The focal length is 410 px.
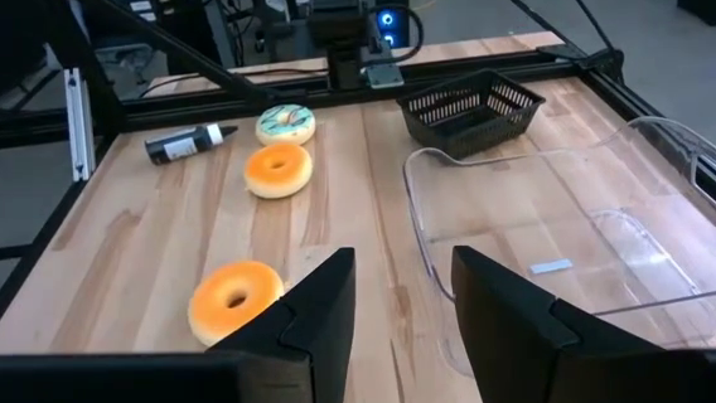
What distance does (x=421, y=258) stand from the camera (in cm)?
40.2

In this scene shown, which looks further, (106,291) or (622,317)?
(106,291)

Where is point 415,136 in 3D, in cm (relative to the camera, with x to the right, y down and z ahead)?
(7.6, -8.5, 53.8)

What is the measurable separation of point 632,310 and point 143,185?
55.5cm

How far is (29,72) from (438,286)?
11.525 feet

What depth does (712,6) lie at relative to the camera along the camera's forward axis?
8.286 feet

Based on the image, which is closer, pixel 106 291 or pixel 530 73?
pixel 106 291

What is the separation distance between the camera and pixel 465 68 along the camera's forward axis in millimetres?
659

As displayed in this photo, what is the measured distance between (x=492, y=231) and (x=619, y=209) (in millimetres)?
139

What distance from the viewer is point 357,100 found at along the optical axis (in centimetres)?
63.2

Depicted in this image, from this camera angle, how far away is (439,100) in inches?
21.84

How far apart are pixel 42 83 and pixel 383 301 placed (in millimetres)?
3343

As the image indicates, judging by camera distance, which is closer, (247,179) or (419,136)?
(247,179)

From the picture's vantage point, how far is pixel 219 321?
0.339 m

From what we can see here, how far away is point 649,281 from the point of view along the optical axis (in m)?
0.353

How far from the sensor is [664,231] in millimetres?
391

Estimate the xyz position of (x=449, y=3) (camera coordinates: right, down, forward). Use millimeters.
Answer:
(745, -1615, 3298)

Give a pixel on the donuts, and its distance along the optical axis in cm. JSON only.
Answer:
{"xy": [235, 296], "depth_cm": 36.6}

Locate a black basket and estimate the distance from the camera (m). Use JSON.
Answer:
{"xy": [469, 112], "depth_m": 0.575}
